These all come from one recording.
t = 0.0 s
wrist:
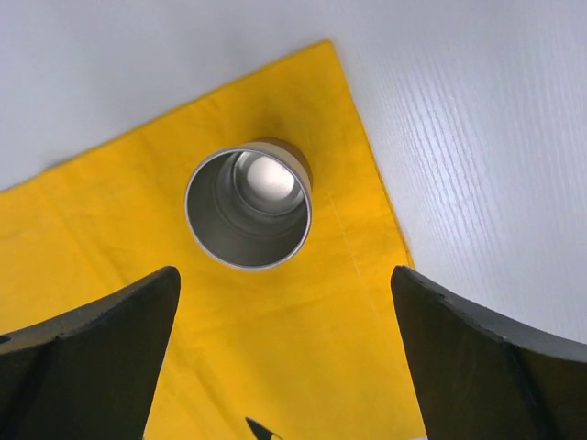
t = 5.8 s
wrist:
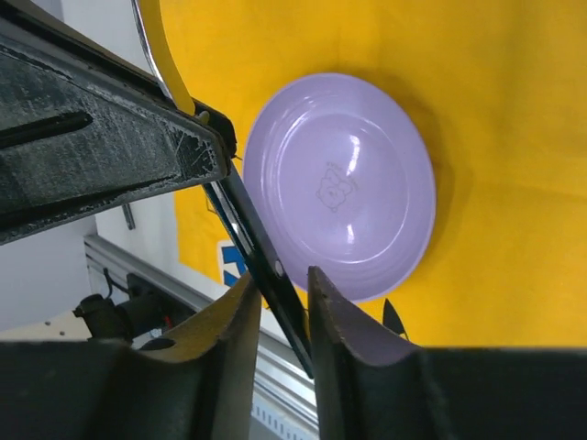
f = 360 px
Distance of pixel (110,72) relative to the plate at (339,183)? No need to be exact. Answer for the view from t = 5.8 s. around 25 centimeters
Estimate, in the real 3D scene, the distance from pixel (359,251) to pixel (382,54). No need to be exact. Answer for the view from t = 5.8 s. around 17 centimeters
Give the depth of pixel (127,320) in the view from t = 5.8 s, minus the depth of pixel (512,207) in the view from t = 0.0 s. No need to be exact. 28 centimeters
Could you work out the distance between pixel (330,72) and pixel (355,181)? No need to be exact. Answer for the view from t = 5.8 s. around 10 centimeters
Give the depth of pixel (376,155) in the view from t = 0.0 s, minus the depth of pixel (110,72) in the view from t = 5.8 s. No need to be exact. 18 centimeters
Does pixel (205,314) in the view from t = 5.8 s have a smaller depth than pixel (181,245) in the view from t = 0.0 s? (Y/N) Y
